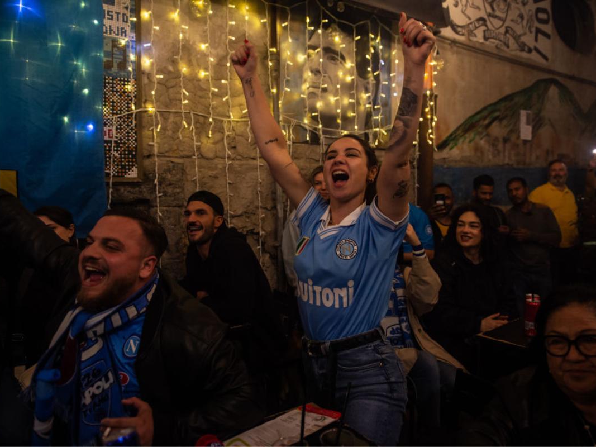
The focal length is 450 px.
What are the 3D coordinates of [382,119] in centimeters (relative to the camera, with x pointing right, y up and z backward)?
(110, 135, -585)

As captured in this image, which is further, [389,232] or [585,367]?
[389,232]

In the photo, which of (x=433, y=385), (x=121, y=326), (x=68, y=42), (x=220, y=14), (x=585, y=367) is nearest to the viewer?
(x=585, y=367)

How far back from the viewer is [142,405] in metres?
1.52

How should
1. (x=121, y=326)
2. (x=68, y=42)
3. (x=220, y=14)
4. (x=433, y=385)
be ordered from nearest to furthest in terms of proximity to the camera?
(x=121, y=326), (x=433, y=385), (x=68, y=42), (x=220, y=14)

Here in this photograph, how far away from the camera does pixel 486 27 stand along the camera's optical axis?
7.16m

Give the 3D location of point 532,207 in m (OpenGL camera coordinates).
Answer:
(3.08, 0.21, -5.87)

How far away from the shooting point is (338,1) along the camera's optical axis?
5239mm

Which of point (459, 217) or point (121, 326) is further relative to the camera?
point (459, 217)

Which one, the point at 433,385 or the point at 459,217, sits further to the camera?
the point at 459,217

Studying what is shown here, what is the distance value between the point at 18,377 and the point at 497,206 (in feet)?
22.9

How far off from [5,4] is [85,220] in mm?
1634

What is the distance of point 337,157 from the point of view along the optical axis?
84.6 inches

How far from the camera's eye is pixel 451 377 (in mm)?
3078

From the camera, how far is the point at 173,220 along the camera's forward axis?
14.4 ft

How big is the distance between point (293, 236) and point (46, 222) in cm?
199

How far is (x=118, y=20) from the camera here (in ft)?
13.0

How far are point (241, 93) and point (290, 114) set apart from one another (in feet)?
2.03

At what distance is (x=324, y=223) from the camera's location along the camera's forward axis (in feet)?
7.03

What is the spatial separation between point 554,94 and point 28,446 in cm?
930

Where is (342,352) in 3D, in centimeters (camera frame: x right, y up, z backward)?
(19, -54, -190)

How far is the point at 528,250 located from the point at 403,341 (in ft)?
11.5

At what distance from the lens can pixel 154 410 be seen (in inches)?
66.7
